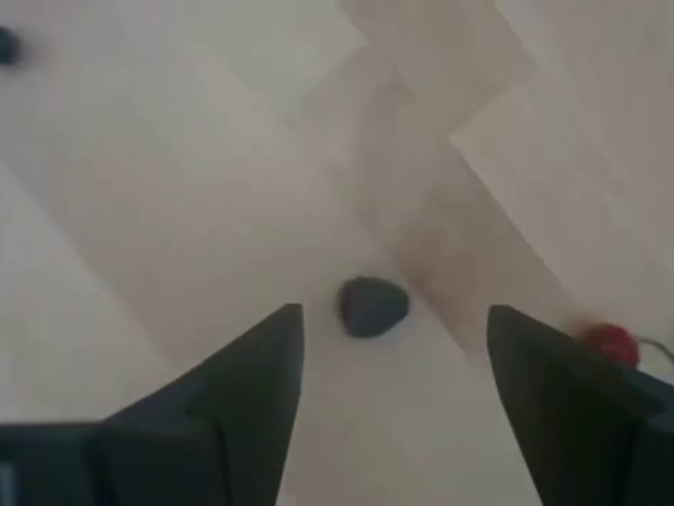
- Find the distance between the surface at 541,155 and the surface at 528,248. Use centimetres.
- Somewhere around 3.7 cm.
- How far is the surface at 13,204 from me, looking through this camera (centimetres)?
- That's 18.3 cm.
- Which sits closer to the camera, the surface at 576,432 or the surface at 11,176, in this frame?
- The surface at 576,432 is closest.
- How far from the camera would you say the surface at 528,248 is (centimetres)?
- It's 17.6 cm away.
